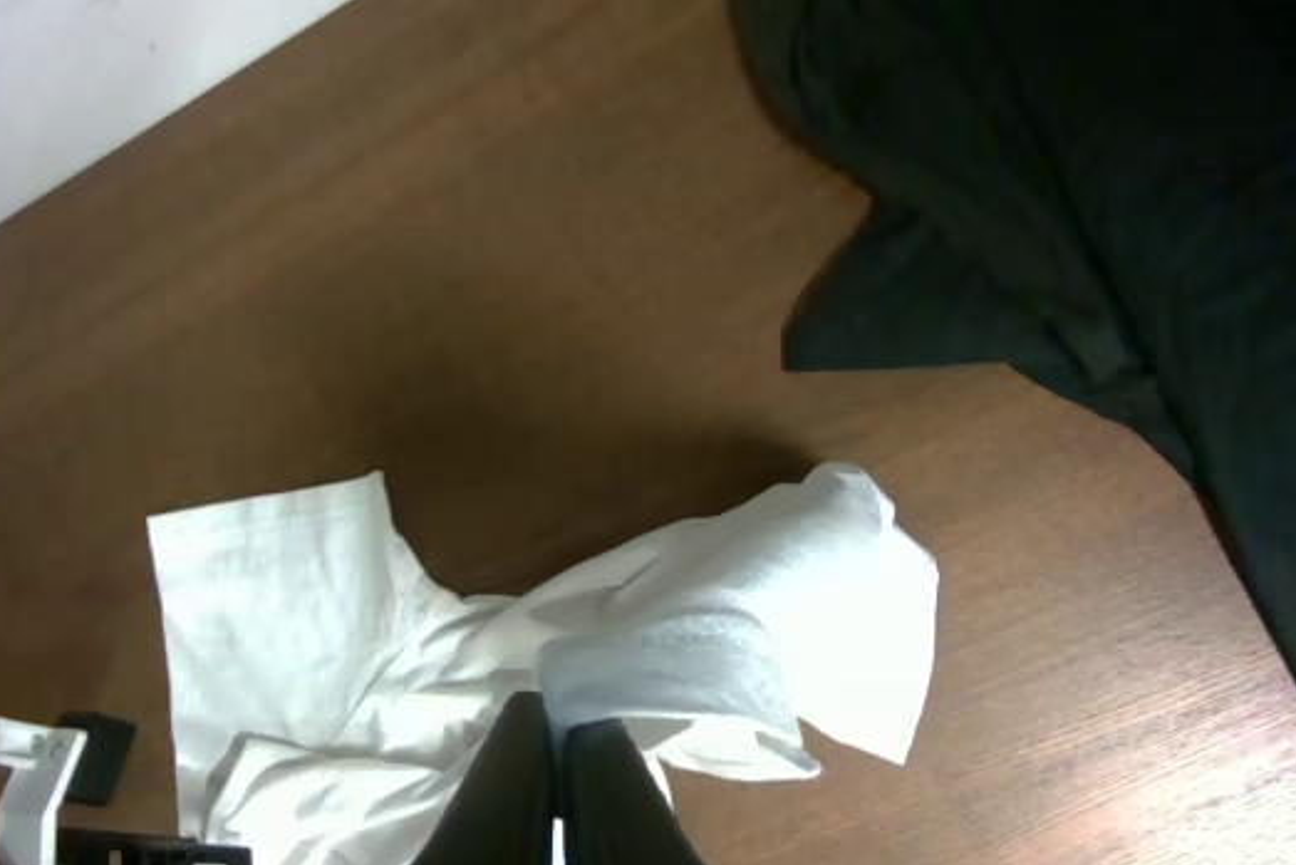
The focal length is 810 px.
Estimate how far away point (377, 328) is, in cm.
52.3
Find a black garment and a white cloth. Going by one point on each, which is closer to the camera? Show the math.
Black garment: pixel (1094, 142), depth ≈ 43.8 cm
White cloth: pixel (318, 630), depth ≈ 50.2 cm
Depths: 43.8 < 50.2
Answer: black garment
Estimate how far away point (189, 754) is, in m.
0.507
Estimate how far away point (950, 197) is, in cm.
44.7
